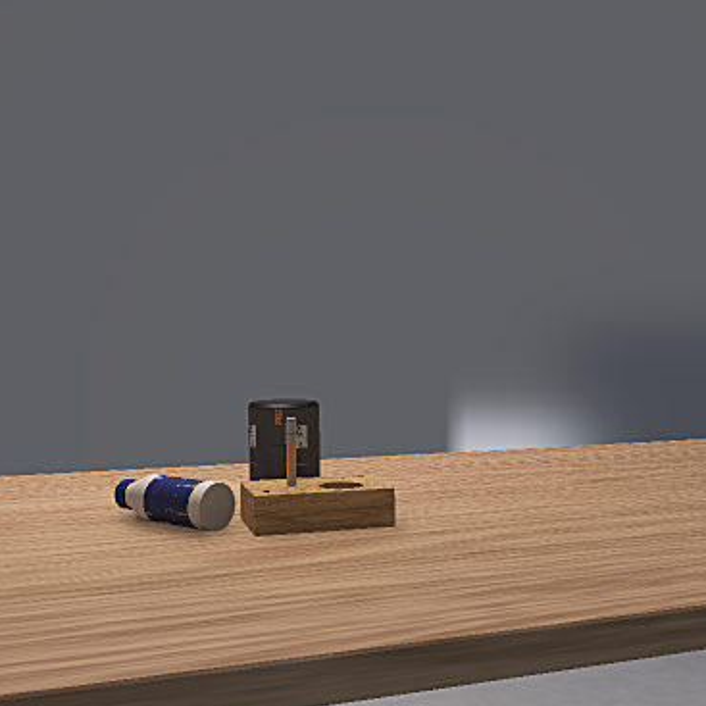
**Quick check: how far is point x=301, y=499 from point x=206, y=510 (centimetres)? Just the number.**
8.6

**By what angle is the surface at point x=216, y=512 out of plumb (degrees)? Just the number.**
0

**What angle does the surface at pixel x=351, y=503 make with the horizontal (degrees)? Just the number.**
90

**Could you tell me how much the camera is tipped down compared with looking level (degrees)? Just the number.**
1

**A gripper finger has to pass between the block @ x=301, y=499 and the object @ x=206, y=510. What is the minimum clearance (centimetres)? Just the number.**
1.0

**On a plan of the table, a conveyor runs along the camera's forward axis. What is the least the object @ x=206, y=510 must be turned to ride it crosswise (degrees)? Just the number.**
38

